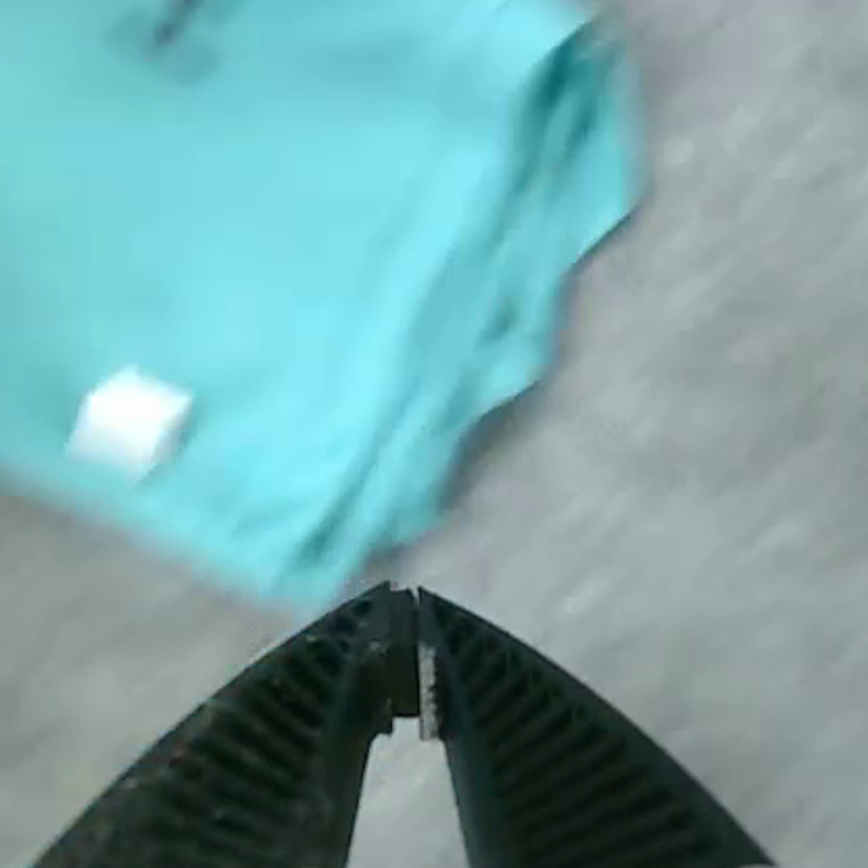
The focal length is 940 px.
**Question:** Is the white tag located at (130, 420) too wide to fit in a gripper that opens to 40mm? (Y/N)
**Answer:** N

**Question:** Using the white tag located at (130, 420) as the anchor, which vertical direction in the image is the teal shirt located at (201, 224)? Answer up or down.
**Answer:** up

